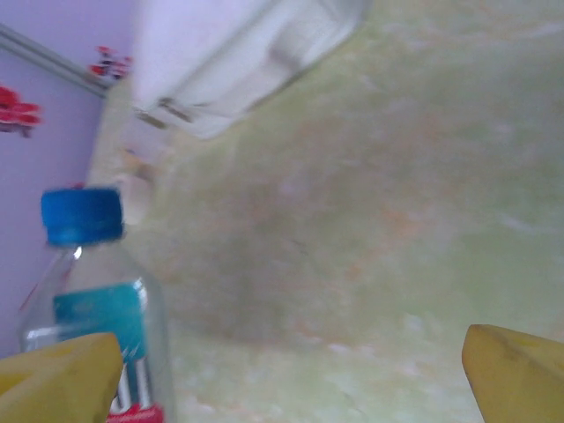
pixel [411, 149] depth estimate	26cm
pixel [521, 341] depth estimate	8cm
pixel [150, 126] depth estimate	50cm
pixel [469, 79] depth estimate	24cm
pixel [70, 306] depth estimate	15cm
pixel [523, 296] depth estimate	19cm
